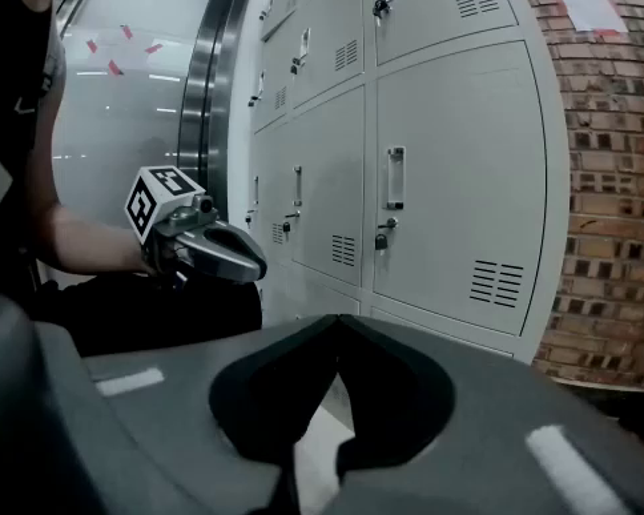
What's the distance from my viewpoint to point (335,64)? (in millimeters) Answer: It's roughly 347 mm from the lens.
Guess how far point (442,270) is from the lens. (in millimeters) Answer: I'd say 285 mm.
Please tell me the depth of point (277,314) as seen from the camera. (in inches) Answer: Roughly 29.3 in.
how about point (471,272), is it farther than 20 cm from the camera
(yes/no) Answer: yes
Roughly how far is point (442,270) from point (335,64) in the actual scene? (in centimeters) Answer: Estimated: 51.2 cm.
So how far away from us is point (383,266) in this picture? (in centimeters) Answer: Approximately 36.5 cm.
